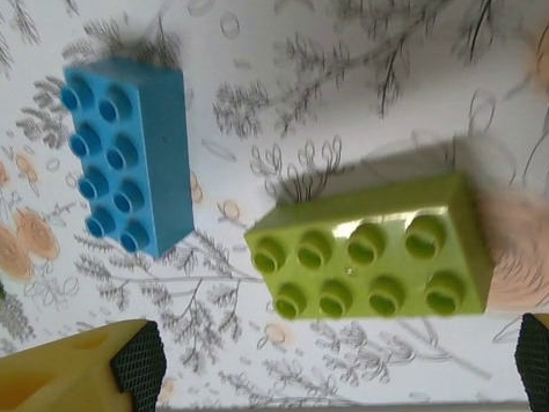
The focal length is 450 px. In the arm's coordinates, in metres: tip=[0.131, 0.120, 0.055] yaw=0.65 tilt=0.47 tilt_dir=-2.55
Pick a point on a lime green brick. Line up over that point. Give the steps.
Lime green brick: at (396, 250)
Spot straight below the gripper: (388, 261)
Offset right in the picture ≈ 0.003 m
Offset up in the picture ≈ 0.004 m
Picture right, in the arm's axes = (cos(yaw), sin(yaw)) = (cos(0.65), sin(0.65)) = (0.796, 0.605)
Picture up, in the arm's axes = (-sin(yaw), cos(yaw)) = (-0.605, 0.796)
Move = offset right * picture right + offset up * picture up = 0.003 * (0.796, 0.605) + 0.004 * (-0.605, 0.796) = (0.000, 0.005) m
Target = tip + move = (0.131, 0.120) + (0.000, 0.005) = (0.131, 0.125) m
Length of the move = sqrt(0.000^2 + 0.005^2) = 0.005 m
Lined up before the move (within 0.02 m)? 0.005 < 0.02, so yes
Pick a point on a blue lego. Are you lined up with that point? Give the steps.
Blue lego: at (124, 103)
Spot straight below the gripper: (388, 261)
Offset right in the picture ≈ -0.081 m
Offset up in the picture ≈ 0.034 m
Picture right, in the arm's axes = (cos(yaw), sin(yaw)) = (cos(0.65), sin(0.65)) = (0.796, 0.605)
Picture up, in the arm's axes = (-sin(yaw), cos(yaw)) = (-0.605, 0.796)
Move = offset right * picture right + offset up * picture up = -0.081 * (0.796, 0.605) + 0.034 * (-0.605, 0.796) = (-0.085, -0.022) m
Target = tip + move = (0.131, 0.120) + (-0.085, -0.022) = (0.046, 0.098) m
Length of the move = sqrt((-0.085)^2 + (-0.022)^2) = 0.088 m
Lined up (within 0.02 m)? 0.088 >= 0.02, so no
